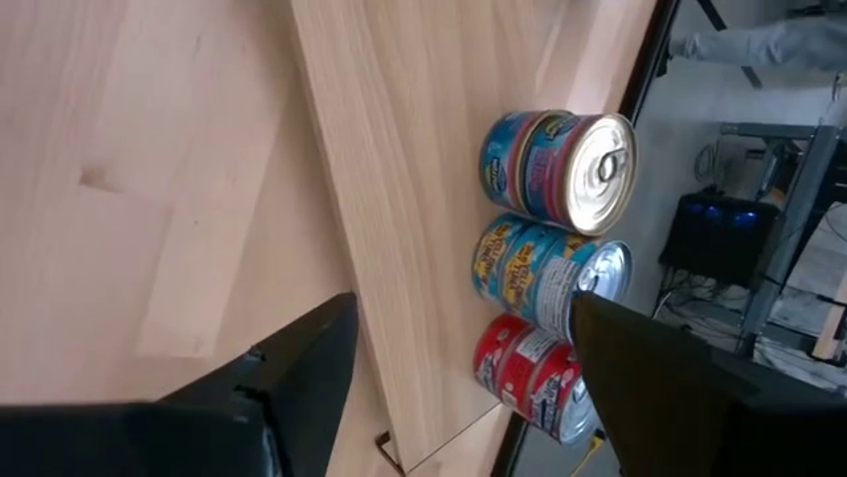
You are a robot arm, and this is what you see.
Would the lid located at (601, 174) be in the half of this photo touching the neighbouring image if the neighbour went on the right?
yes
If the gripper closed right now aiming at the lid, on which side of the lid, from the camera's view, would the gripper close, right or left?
left
